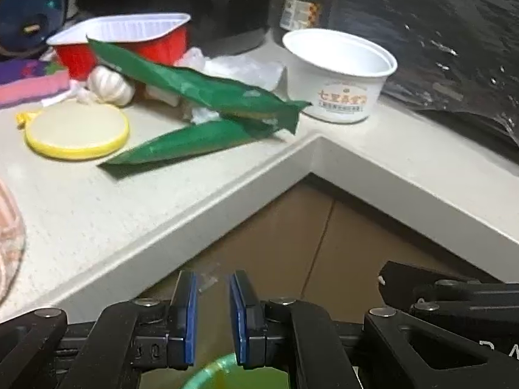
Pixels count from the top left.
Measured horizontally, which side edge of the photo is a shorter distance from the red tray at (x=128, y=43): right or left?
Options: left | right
left

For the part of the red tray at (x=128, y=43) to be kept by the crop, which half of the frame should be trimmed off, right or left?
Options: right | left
right

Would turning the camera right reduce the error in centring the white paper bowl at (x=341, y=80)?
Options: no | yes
yes

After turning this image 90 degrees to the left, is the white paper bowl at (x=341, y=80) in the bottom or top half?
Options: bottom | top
top

